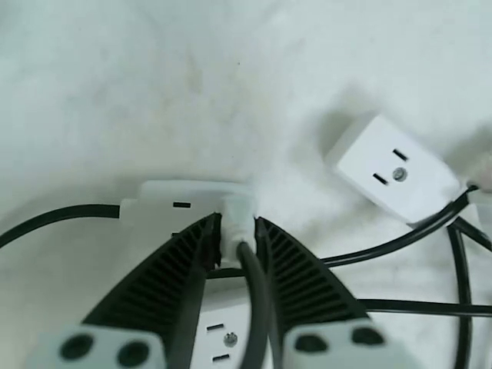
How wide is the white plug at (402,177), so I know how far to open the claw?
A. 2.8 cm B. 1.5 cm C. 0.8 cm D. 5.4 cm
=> A
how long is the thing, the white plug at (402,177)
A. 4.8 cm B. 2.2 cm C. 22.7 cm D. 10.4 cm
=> A
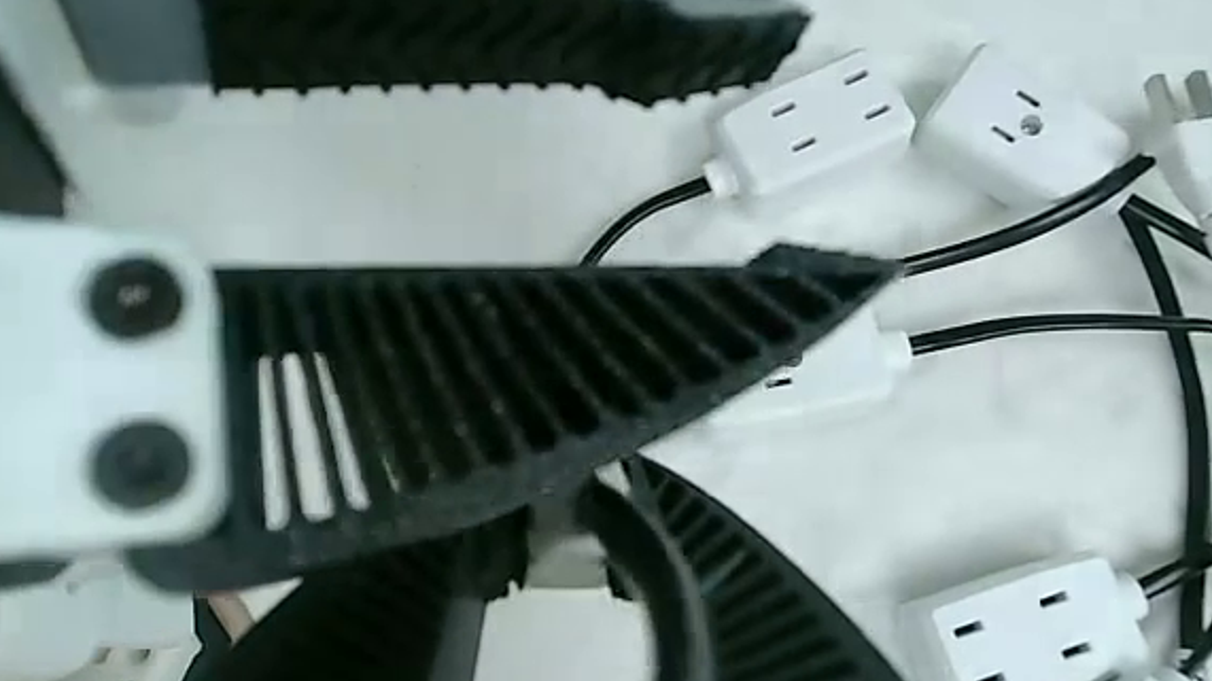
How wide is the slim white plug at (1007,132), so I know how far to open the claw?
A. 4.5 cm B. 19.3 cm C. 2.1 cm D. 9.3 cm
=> A
